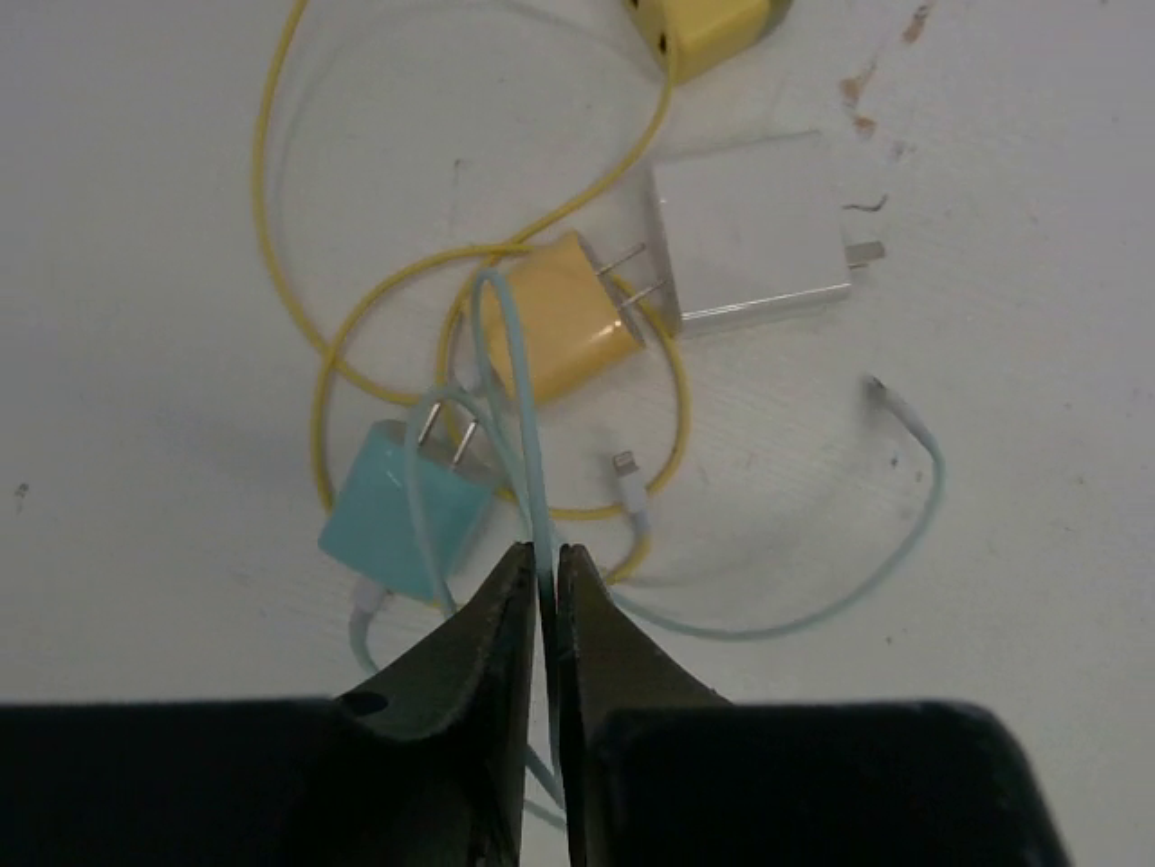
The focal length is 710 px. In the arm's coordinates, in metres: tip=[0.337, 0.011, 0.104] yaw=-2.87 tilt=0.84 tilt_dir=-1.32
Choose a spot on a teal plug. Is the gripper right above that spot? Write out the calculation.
Teal plug: at (367, 533)
Where the gripper would land: (554, 510)
Gap right in the image ≈ -0.056 m
Gap up in the image ≈ -0.005 m
Image right, in the arm's axes = (cos(yaw), sin(yaw)) = (cos(-2.87), sin(-2.87)) = (-0.963, -0.268)
Image up, in the arm's axes = (-sin(yaw), cos(yaw)) = (0.268, -0.963)
Move = gap right × image right + gap up × image up = -0.056 × (-0.963, -0.268) + (-0.005) × (0.268, -0.963) = (0.053, 0.020) m
Target = tip + move = (0.337, 0.011) + (0.053, 0.020) = (0.390, 0.031) m
Length of the move = √(0.053² + 0.020²) = 0.057 m
Lined up (within 0.02 m)? 0.057 ≥ 0.02, so no
